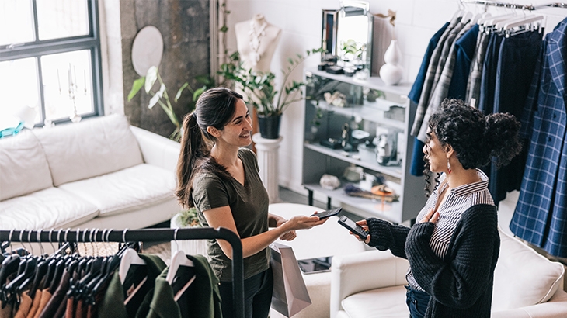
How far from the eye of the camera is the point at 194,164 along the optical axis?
2.27 meters

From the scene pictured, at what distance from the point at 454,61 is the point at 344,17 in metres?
1.03

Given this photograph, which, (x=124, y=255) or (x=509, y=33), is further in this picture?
(x=509, y=33)

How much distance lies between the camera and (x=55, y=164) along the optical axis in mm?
4445

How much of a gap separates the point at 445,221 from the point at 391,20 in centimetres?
256

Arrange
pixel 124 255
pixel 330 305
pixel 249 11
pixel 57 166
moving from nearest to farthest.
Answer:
pixel 124 255
pixel 330 305
pixel 57 166
pixel 249 11

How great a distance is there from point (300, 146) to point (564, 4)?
2410mm

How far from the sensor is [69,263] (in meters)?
1.57

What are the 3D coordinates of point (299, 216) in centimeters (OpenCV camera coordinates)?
(5, 20, 225)

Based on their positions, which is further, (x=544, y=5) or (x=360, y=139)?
(x=360, y=139)

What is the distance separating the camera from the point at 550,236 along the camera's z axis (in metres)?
3.48

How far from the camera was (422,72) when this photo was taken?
3.84 metres

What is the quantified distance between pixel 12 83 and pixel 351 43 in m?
2.43

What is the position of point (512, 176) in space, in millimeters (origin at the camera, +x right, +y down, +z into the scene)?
(1320, 101, 3754)

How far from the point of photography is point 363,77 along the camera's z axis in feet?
14.5

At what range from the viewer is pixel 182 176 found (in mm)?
2305

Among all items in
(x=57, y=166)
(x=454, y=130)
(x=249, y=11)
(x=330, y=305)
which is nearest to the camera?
(x=454, y=130)

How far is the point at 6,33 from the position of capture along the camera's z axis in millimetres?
4523

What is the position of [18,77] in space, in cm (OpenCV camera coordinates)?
(-191, -59, 468)

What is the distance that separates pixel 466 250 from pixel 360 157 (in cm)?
261

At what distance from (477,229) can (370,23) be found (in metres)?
2.69

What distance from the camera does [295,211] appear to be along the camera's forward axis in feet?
13.4
